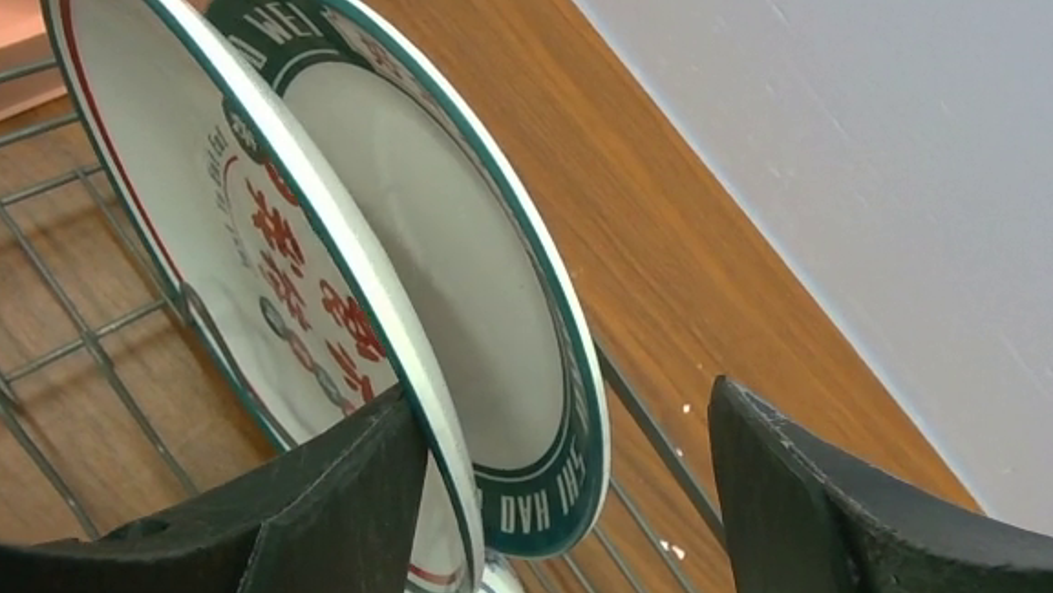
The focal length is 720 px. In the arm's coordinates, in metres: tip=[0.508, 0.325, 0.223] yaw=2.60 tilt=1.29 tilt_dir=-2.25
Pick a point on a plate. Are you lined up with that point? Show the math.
Plate: pixel (132, 59)
Where the gripper would land, going straight down: (372, 499)
Gap right in the image ≈ -0.101 m
Gap up in the image ≈ 0.089 m
Image right, in the arm's axes = (cos(yaw), sin(yaw)) = (cos(2.60), sin(2.60)) = (-0.857, 0.516)
Image up, in the arm's axes = (-sin(yaw), cos(yaw)) = (-0.516, -0.857)
Move = gap right * image right + gap up * image up = -0.101 * (-0.857, 0.516) + 0.089 * (-0.516, -0.857) = (0.041, -0.128) m
Target = tip + move = (0.508, 0.325) + (0.041, -0.128) = (0.549, 0.197) m
Length of the move = sqrt(0.041^2 + (-0.128)^2) = 0.134 m
Lined up (within 0.02 m)? 0.134 >= 0.02, so no
